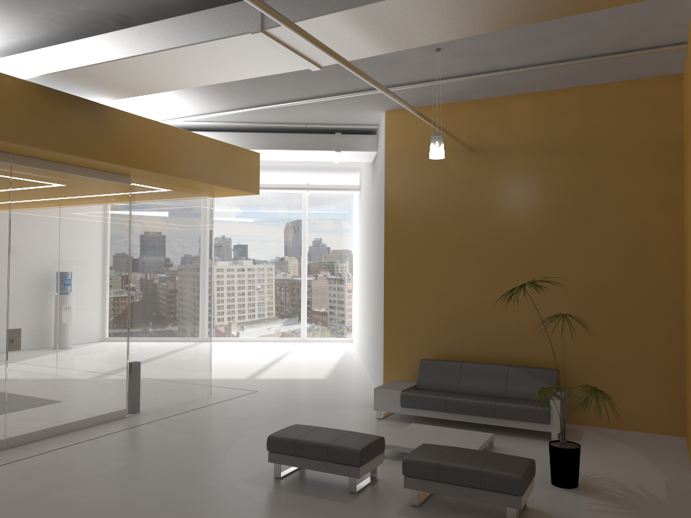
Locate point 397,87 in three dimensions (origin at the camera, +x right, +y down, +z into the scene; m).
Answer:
(0.70, -2.29, 7.99)

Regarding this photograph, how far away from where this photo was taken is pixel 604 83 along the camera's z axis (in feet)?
25.7

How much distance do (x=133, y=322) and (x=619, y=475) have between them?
6.22 m

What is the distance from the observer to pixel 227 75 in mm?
6239

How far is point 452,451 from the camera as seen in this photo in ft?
17.2

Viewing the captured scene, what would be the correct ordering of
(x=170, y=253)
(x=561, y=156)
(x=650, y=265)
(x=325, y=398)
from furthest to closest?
(x=325, y=398), (x=170, y=253), (x=561, y=156), (x=650, y=265)

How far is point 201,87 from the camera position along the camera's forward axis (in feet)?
26.8

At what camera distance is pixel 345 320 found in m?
17.3

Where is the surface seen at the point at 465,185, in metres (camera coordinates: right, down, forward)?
(1.75, -1.07, 8.68)

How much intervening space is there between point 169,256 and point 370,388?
4067 millimetres

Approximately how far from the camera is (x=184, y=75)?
626 centimetres

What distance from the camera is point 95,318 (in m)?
7.69

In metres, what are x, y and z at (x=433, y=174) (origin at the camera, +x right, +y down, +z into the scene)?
(1.31, -1.26, 8.90)

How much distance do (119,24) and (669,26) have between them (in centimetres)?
560

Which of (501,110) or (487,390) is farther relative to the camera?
(501,110)

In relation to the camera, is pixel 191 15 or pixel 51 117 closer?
pixel 191 15

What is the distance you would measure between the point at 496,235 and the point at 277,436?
4396mm

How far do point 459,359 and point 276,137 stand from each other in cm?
487

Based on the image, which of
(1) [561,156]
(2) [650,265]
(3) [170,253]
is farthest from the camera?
(3) [170,253]

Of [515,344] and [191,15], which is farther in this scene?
[515,344]

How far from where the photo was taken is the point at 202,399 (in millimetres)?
9282

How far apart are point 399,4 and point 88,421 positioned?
20.4 feet

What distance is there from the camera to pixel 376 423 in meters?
7.86
